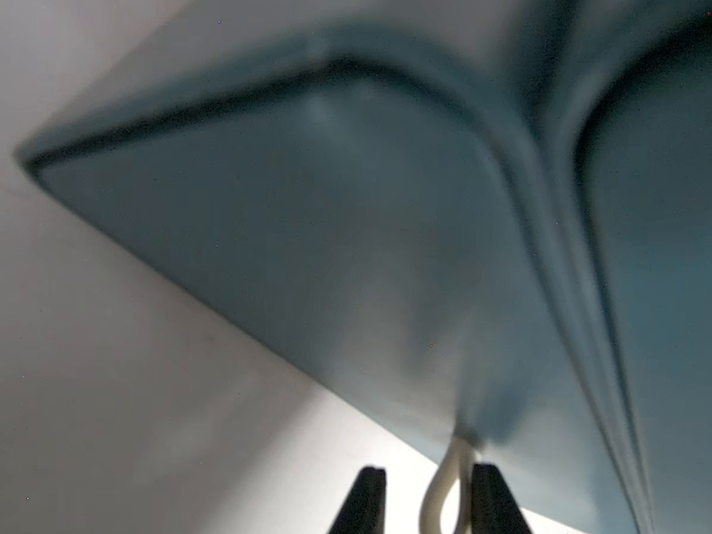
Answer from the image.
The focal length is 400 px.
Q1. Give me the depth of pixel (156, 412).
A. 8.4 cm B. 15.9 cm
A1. A. 8.4 cm

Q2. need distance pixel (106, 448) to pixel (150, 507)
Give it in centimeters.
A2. 1.5 cm

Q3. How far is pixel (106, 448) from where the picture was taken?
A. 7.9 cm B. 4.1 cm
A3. A. 7.9 cm

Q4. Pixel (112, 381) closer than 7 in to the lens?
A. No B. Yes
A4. B. Yes

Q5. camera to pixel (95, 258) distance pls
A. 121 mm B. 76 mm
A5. B. 76 mm

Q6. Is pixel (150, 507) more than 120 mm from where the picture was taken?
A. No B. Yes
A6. A. No

